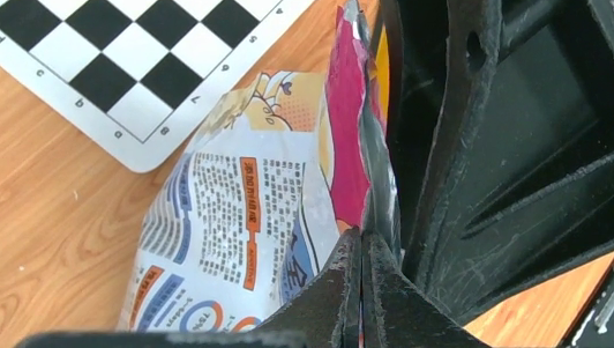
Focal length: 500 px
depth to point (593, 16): 9.5 centimeters
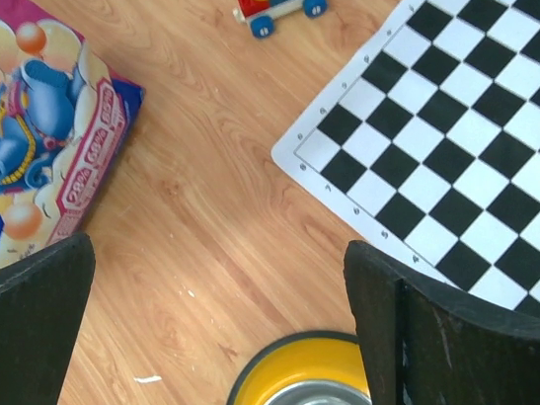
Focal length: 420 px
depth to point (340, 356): 41.1 centimeters
